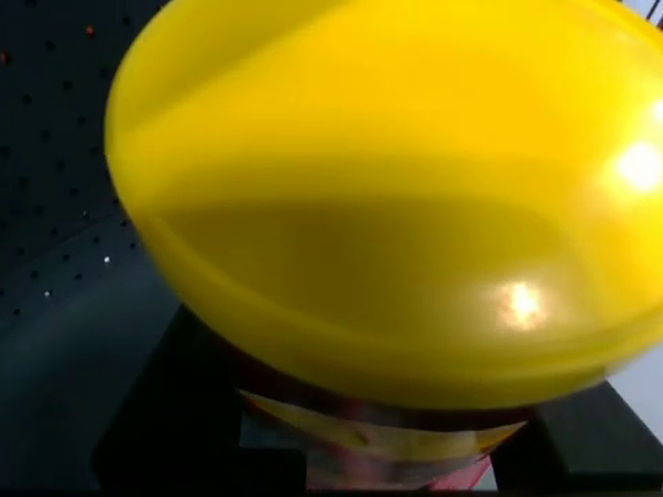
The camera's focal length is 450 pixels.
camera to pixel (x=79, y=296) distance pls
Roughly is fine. From the viewpoint of this photo, pixel (x=79, y=296) is 365 mm away.
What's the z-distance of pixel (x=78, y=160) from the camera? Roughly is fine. Pixel (x=78, y=160) has a depth from the camera of 319 mm.
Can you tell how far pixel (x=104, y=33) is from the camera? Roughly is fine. The camera sees pixel (x=104, y=33) at a depth of 294 mm.
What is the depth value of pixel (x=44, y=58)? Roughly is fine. Pixel (x=44, y=58) sits 275 mm from the camera.
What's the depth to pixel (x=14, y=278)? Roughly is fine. The depth of pixel (x=14, y=278) is 322 mm.
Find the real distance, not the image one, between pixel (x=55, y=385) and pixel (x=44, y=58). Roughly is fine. Pixel (x=44, y=58) lies at a distance from pixel (x=55, y=385) of about 219 mm.
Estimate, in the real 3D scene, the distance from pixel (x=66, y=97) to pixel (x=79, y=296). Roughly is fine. Pixel (x=66, y=97) and pixel (x=79, y=296) are 160 mm apart.
